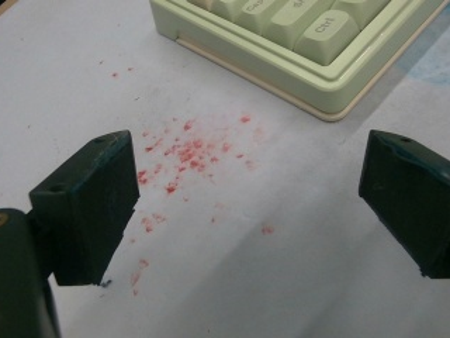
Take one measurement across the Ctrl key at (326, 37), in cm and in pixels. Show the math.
True size ≈ 1.7 cm
Opposite edges: (312, 23), (341, 52)
Size in pixels = √((341 - 312)² + (52 - 23)²) = 41 px
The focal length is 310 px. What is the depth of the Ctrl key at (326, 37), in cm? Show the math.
Distance = focal length · true size / size in pixels = 310 · 1.7 / 41 = 12.9 cm
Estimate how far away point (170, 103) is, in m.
0.18
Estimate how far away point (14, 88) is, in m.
0.24
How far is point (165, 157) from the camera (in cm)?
15.9
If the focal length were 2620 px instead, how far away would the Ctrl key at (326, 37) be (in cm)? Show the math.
Distance = focal length · true size / size in pixels = 2620 · 1.7 / 41 = 108.6 cm
